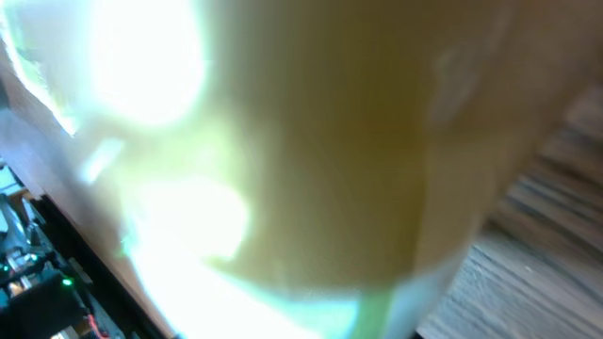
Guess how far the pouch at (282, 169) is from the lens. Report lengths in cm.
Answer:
12.5 centimetres.
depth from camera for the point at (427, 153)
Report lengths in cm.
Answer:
8.9 centimetres.
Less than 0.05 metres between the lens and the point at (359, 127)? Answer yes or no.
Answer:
No.
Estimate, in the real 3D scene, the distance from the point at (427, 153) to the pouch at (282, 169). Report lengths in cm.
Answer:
5.7 centimetres.
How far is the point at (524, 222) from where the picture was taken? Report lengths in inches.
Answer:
3.1 inches.
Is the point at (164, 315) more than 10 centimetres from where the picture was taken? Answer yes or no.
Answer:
Yes.
